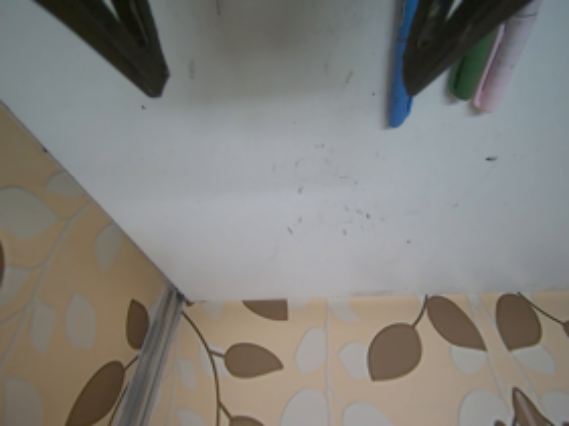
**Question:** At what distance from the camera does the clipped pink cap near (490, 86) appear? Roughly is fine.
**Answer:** Approx. 7in.

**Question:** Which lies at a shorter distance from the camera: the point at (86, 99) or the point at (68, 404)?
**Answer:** The point at (86, 99).

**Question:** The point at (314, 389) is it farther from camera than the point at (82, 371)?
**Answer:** Yes.

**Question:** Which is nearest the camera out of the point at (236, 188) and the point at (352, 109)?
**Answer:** The point at (352, 109).

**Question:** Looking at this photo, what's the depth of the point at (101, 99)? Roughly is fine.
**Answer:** Approx. 8in.

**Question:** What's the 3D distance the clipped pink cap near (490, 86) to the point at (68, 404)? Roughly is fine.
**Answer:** Approx. 22in.

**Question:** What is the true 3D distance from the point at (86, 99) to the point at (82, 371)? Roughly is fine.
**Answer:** Approx. 13in.

